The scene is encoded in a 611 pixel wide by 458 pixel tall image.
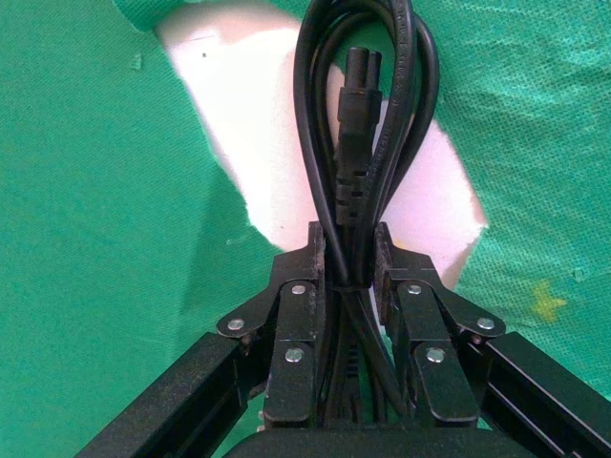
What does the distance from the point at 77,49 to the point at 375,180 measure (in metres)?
0.158

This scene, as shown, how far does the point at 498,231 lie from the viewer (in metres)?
0.156

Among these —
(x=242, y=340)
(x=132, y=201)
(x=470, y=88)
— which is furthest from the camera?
(x=132, y=201)

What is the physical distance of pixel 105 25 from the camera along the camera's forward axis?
191mm

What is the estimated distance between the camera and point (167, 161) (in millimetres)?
198

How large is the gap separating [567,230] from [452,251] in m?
0.042

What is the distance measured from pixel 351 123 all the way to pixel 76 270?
183mm

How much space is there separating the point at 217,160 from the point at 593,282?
16.0cm

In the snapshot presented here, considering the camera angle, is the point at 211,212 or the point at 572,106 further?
the point at 211,212

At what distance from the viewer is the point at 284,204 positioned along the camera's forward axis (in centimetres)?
18.3

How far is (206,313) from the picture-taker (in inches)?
8.41

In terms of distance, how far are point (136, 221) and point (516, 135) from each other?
177 millimetres

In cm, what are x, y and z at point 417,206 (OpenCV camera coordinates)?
(4.5, -0.9, 16.4)

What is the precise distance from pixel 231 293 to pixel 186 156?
6.8 centimetres

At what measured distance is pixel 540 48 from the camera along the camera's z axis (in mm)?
137

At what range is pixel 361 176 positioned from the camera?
142mm

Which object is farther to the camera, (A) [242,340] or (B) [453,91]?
(B) [453,91]

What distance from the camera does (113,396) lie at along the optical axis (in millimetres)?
256

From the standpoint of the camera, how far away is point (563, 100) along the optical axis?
138 millimetres

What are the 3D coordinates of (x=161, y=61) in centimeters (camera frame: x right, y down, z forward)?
(-6.3, -7.4, 18.6)

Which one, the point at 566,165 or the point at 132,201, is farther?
the point at 132,201

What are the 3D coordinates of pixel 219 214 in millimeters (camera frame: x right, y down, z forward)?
(-40, -7, 196)

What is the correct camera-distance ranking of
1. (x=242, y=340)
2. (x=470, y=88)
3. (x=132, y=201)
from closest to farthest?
(x=242, y=340) → (x=470, y=88) → (x=132, y=201)
